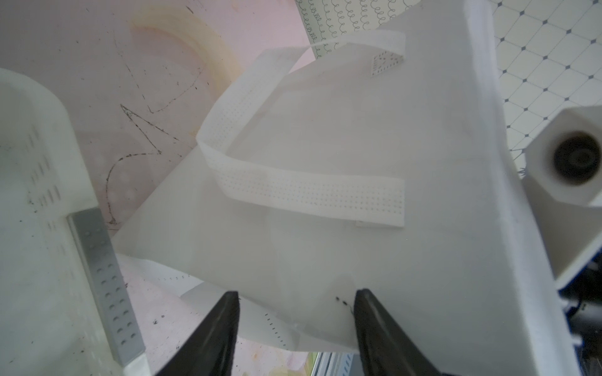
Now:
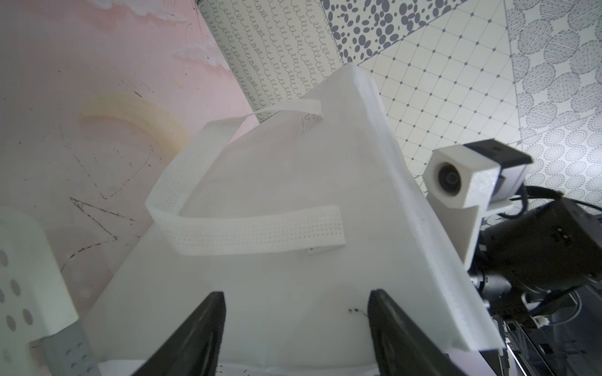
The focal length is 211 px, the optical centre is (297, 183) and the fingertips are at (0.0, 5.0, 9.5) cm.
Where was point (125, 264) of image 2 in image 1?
[167, 180]
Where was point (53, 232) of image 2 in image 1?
[104, 133]
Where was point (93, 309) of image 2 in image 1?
[137, 211]
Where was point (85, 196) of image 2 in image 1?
[134, 106]
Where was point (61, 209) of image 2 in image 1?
[112, 113]
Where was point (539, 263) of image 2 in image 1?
out of view
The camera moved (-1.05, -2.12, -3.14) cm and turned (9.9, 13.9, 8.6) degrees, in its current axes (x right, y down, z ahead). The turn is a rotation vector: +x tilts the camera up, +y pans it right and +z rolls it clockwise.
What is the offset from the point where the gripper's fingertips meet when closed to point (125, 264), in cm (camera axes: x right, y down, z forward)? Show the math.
In image 1: (167, 180)
Lens distortion: small
Without the rotation = (167, 180) rotated by (-9.9, -13.9, -8.6) degrees = (82, 249)
Disparity in x = 82 − 125 = -43 px
Pixels from centre = 82 − 297 = -215 px
Depth = (focal length × move right − pixels from centre × move ahead) ÷ disparity = (211 × (-1.05) − (-215) × (-3.14)) ÷ (-43) = (-221.55 − 675.1) ÷ (-43) = -896.65 ÷ (-43) = 20.9 cm
Right of the camera ≈ -17.0 cm
Down from the camera ≈ 7.6 cm
Offset = (right, down, depth) − fingertips = (-17.0, 7.6, 20.9) − (0.0, 5.0, 9.5) = (-17.0, 2.6, 11.4) cm
Between the fingers? no
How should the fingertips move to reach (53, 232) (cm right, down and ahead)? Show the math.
In image 1: (104, 133)
Lens distortion: small
Without the rotation = (104, 133) rotated by (-9.9, -13.9, -8.6) degrees = (-19, 203)
Disparity in x = -19 − 53 = -72 px
Pixels from centre = -19 − 297 = -316 px
Depth = (focal length × move right − pixels from centre × move ahead) ÷ disparity = (211 × (-1.05) − (-316) × (-3.14)) ÷ (-72) = (-221.55 − 992.24) ÷ (-72) = -1213.79 ÷ (-72) = 16.9 cm
Right of the camera ≈ -19.5 cm
Down from the camera ≈ 3.7 cm
Offset = (right, down, depth) − fingertips = (-19.5, 3.7, 16.9) − (0.0, 5.0, 9.5) = (-19.5, -1.3, 7.4) cm
Between the fingers? no
